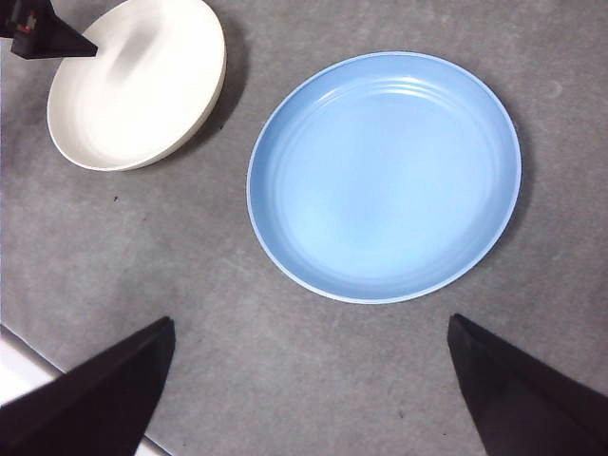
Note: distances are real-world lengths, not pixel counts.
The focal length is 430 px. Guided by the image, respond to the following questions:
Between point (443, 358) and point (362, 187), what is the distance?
0.452 ft

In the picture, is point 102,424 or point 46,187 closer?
point 102,424

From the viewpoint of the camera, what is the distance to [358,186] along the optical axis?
338 mm

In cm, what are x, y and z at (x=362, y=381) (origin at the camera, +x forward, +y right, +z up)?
(29.7, 3.5, -10.7)

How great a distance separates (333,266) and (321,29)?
0.227m

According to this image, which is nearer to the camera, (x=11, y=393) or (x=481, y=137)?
(x=481, y=137)

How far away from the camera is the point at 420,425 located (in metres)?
0.279

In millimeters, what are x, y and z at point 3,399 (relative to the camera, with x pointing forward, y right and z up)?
(372, -269, -151)

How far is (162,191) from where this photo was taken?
1.295ft

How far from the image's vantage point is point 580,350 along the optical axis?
0.267m

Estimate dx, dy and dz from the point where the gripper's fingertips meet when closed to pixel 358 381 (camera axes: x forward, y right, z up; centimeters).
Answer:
(17.4, 3.2, -7.8)

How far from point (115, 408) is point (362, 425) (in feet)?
0.757

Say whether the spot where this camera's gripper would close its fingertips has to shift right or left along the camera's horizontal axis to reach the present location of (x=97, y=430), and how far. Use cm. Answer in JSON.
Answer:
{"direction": "left", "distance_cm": 4.4}

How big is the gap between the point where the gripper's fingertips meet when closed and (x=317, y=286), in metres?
0.185

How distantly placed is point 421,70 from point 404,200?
10.5 centimetres

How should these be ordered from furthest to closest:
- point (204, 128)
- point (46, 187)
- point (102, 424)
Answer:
1. point (46, 187)
2. point (204, 128)
3. point (102, 424)

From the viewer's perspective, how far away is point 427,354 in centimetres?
29.1

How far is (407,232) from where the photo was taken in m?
0.316

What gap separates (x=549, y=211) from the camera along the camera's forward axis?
29.7 centimetres

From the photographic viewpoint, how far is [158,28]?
1.480ft

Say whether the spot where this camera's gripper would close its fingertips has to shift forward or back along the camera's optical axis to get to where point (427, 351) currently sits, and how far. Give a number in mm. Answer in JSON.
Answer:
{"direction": "forward", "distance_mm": 168}

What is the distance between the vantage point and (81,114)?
440mm

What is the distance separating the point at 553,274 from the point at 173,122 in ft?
1.117

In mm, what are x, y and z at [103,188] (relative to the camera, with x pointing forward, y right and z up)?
(417, -202, 37)

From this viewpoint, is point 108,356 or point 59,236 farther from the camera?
point 59,236

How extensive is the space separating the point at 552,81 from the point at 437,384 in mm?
239

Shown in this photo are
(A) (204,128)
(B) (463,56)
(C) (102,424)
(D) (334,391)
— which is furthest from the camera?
(A) (204,128)
